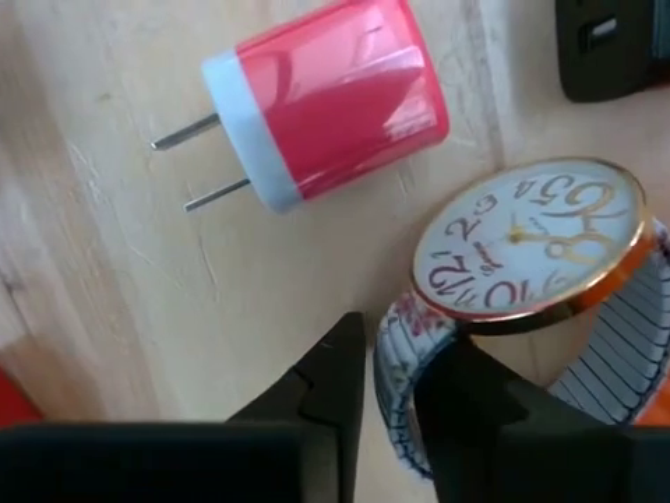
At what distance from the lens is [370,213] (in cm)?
10.2

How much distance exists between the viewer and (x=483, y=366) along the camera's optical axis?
75 millimetres

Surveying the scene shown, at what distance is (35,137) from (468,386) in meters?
0.103

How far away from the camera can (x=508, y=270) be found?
0.254 feet

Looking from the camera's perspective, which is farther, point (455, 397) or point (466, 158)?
point (466, 158)

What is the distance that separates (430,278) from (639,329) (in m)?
0.050

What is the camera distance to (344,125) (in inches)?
2.76

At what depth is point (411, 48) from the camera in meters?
0.067

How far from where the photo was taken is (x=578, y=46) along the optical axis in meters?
0.086

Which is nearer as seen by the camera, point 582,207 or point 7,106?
point 582,207

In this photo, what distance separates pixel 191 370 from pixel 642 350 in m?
0.102

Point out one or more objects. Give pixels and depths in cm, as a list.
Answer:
- watch [532, 252]: 7.7 cm
- pink plug adapter [314, 97]: 6.8 cm

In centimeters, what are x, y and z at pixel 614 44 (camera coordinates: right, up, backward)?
(4.7, 3.5, -7.5)

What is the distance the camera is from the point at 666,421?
0.090 metres

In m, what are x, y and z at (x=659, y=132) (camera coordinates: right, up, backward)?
(0.070, 0.026, -0.096)

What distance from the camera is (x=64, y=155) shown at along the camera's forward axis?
3.99 inches
